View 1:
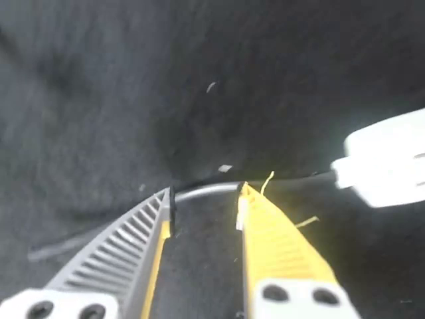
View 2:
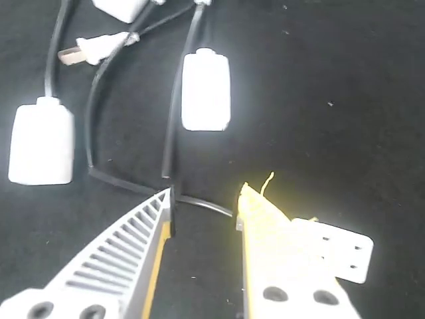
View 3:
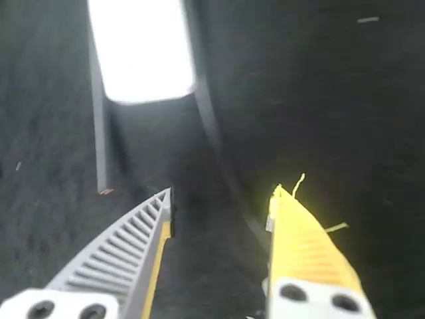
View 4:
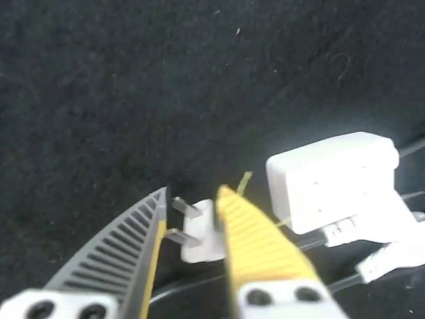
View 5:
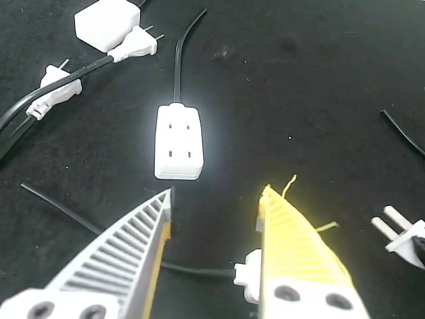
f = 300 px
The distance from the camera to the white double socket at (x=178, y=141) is 0.20 metres.
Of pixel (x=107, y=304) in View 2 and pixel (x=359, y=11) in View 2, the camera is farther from pixel (x=359, y=11) in View 2.
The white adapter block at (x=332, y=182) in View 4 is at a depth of 0.11 metres.
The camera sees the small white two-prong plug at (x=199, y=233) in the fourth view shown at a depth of 0.12 metres.
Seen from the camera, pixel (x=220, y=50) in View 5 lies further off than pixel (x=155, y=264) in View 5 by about 0.19 metres.
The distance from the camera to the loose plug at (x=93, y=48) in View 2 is 0.22 metres.
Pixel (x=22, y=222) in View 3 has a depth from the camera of 0.14 metres.
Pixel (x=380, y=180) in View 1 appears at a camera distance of 0.12 metres.
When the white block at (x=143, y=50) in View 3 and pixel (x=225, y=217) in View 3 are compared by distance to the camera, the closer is the white block at (x=143, y=50) in View 3.
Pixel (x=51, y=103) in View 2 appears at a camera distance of 0.21 metres.
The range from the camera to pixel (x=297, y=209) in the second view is 0.21 metres.
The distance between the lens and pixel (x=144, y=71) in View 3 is 0.12 metres.
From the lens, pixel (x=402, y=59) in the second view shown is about 0.24 metres away.
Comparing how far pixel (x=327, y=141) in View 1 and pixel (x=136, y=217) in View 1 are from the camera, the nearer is pixel (x=136, y=217) in View 1.
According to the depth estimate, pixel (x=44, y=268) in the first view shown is 0.15 metres from the camera.
